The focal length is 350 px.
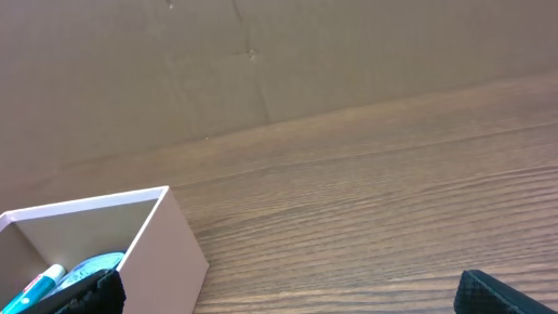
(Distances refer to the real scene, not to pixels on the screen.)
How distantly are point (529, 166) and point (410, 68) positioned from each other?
0.260 meters

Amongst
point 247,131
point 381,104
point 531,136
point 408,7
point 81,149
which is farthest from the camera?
point 81,149

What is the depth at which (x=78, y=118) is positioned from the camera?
2.174 feet

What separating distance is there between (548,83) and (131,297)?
0.619 metres

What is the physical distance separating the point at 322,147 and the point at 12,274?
0.399 metres

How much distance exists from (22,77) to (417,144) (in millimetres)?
675

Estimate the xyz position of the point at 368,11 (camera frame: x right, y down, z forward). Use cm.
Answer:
(13.8, -22.4, 53.8)

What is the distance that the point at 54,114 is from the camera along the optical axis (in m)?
0.660

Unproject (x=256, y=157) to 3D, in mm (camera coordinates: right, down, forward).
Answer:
(-34, 1, 553)

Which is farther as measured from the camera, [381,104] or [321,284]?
[381,104]

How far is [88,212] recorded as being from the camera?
0.342 m

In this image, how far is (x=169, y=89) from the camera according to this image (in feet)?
2.045

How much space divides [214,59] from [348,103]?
9.52 inches

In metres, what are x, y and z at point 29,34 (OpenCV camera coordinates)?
(-0.415, -0.204, 0.588)

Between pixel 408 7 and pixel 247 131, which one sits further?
pixel 247 131

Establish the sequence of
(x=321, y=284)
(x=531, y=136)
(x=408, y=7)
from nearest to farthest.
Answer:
(x=321, y=284) < (x=531, y=136) < (x=408, y=7)

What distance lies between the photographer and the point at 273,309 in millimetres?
304

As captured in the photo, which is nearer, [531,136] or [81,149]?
[531,136]

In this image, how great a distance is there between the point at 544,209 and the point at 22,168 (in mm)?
883

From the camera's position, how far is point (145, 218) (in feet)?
1.115

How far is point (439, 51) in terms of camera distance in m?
0.561

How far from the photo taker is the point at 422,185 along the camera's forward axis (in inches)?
15.53

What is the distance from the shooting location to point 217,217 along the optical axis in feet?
1.446
